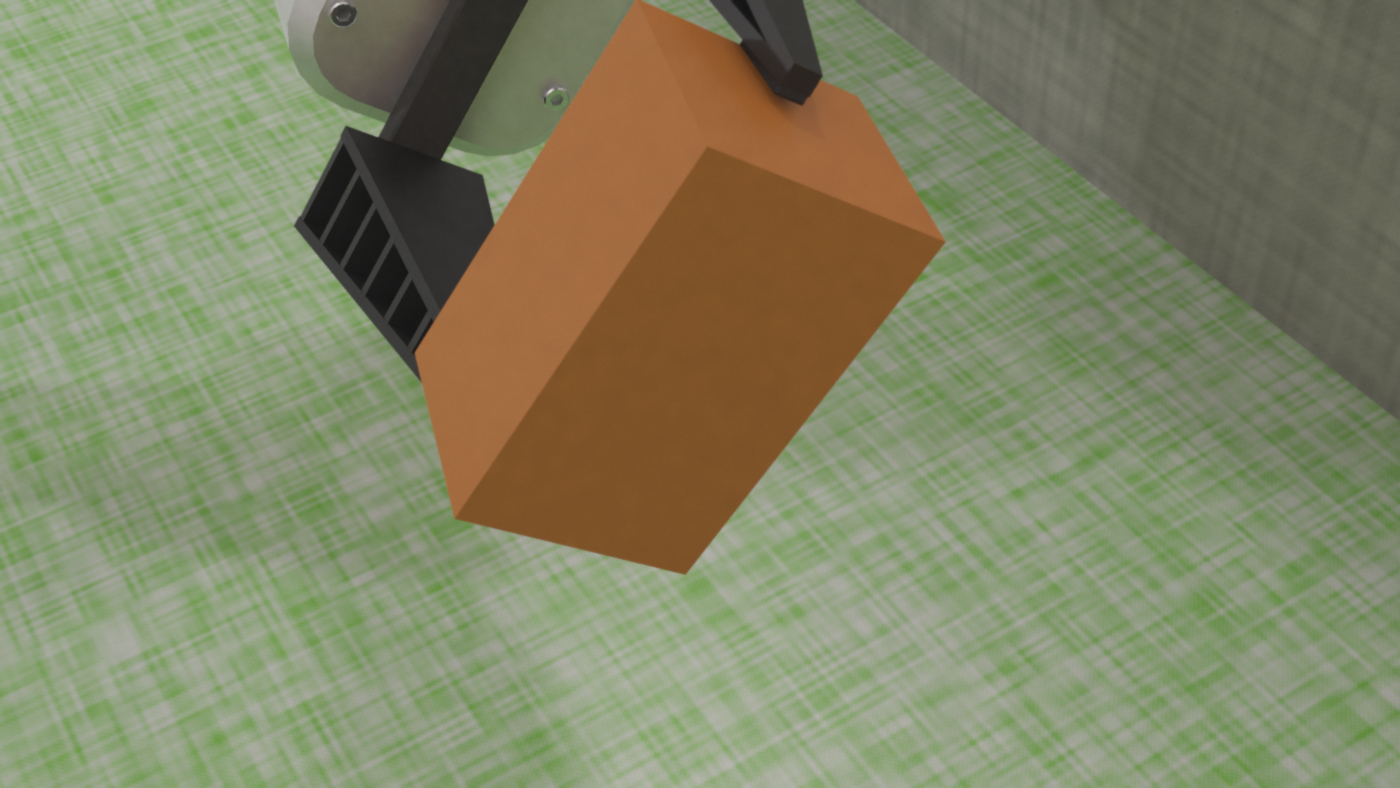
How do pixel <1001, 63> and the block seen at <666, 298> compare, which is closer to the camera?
the block seen at <666, 298>

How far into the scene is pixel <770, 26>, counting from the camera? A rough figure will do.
0.24 m

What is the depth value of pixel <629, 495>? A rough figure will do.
0.25 m

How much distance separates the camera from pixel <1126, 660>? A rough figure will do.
0.45 m

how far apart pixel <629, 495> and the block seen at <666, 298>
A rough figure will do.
0.03 m

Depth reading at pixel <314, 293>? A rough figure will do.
0.56 m

